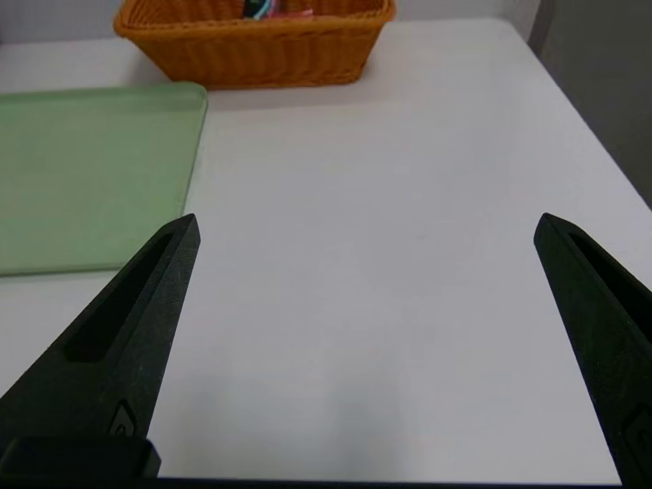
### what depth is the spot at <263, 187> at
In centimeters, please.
40.6 cm, roughly.

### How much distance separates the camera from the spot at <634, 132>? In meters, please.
The camera is 0.820 m from the spot at <634, 132>.

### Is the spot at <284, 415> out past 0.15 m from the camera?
yes

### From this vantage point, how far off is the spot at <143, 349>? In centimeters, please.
8.4 cm or so.

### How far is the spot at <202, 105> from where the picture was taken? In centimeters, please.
The spot at <202, 105> sits about 49.6 cm away.

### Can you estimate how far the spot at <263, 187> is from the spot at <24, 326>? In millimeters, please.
Best guess: 214 mm.

